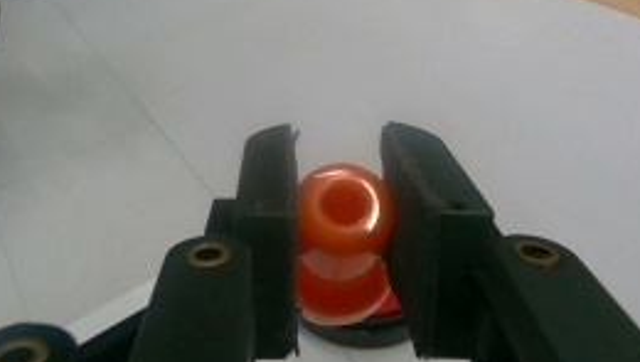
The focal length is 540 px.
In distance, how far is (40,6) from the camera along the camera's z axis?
39.9 centimetres

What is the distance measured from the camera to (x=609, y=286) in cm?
21.0

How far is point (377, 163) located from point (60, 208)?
0.154m

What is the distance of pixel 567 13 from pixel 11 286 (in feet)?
1.187

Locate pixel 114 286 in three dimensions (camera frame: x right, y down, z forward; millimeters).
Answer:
(-84, 43, 217)

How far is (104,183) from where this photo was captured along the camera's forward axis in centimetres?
25.9

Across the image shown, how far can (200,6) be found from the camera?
15.33 inches

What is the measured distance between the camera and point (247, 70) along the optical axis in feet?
1.071

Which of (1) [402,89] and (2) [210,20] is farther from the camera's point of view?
(2) [210,20]

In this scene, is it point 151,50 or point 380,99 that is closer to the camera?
point 380,99

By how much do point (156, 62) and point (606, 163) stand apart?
262mm

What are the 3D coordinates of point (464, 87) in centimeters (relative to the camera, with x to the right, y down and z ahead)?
(8.1, -5.3, 30.4)

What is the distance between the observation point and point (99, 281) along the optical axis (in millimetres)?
218

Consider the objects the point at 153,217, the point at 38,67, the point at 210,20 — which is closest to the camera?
the point at 153,217

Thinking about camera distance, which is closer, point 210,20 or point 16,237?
point 16,237

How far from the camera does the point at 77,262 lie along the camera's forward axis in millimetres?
226

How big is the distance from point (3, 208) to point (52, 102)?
0.282 ft

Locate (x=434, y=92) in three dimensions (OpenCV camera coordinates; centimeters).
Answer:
(6.4, -5.0, 30.3)

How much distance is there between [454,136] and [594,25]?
0.153 metres

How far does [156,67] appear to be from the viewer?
33.2 cm

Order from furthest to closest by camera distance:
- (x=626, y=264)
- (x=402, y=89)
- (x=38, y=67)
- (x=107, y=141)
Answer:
(x=38, y=67), (x=402, y=89), (x=107, y=141), (x=626, y=264)

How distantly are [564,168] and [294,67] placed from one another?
0.161 metres

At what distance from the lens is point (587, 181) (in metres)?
0.250
